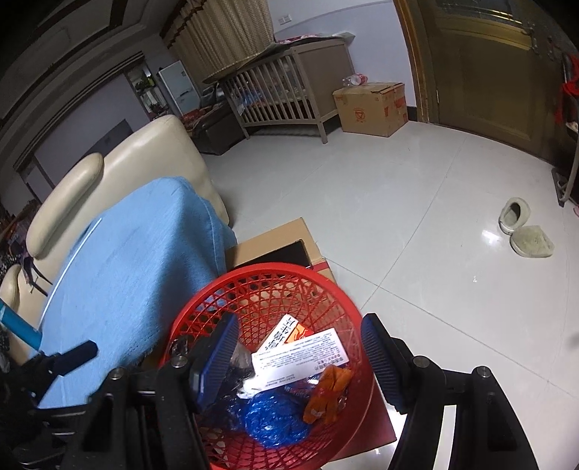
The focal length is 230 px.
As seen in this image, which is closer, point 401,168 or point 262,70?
point 401,168

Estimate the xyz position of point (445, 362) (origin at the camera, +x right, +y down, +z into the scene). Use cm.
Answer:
(48.4, 38.5, 51.2)

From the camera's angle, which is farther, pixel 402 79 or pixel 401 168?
pixel 402 79

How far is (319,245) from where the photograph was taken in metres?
1.050

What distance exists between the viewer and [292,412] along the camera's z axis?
17.8 centimetres

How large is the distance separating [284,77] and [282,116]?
0.448m

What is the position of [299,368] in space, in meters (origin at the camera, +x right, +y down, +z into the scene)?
(0.010, 0.142, 0.217)

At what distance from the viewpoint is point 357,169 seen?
4.512ft

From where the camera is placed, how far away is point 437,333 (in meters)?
0.590

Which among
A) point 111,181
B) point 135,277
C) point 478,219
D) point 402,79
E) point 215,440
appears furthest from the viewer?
point 402,79

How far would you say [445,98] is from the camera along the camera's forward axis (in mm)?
1278

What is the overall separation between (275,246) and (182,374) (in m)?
0.408

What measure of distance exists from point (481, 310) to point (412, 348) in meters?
0.293

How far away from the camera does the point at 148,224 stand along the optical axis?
38.2cm

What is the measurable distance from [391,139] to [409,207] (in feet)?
2.632

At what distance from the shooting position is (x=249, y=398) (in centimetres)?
21.9

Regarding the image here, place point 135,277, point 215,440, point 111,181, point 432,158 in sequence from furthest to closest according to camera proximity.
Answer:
point 432,158
point 111,181
point 135,277
point 215,440

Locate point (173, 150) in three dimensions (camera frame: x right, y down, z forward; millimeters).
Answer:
(-476, -354, 821)

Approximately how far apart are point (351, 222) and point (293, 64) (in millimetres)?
1253

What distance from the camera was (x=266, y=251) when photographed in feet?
1.527

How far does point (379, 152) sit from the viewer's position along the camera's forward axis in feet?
4.721

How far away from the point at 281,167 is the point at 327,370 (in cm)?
165.8

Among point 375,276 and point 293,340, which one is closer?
point 293,340
